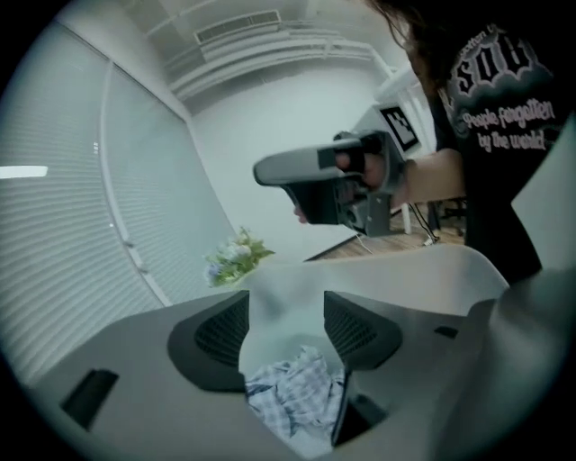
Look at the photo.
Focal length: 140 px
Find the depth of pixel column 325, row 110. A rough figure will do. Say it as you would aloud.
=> one hundred forty centimetres
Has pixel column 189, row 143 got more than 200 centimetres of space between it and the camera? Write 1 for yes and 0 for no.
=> 0
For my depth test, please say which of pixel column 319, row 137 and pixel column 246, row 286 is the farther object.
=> pixel column 319, row 137
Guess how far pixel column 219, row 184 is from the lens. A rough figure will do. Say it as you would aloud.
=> one hundred thirty-five centimetres
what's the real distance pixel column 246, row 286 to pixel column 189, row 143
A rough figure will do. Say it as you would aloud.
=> one hundred fifty-five centimetres
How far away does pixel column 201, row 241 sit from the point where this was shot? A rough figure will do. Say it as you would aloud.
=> seventy-seven centimetres
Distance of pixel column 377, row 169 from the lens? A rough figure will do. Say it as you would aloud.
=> twelve centimetres
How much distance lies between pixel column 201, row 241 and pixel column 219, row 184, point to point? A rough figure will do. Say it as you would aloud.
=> eighty-three centimetres
